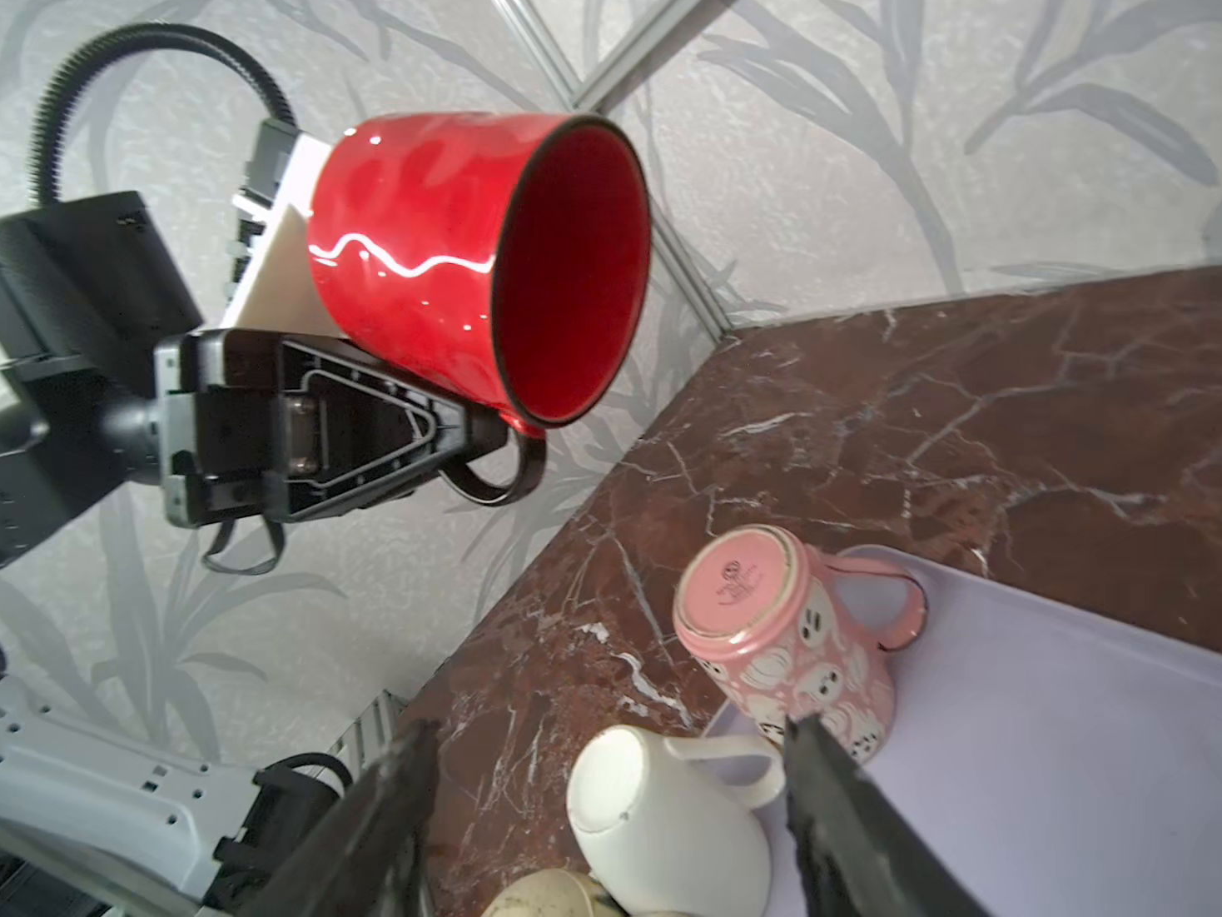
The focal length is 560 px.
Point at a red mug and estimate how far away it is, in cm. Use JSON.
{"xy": [483, 221], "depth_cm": 14.4}
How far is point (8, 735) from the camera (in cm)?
36.3
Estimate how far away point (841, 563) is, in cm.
32.0
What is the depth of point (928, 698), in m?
0.324
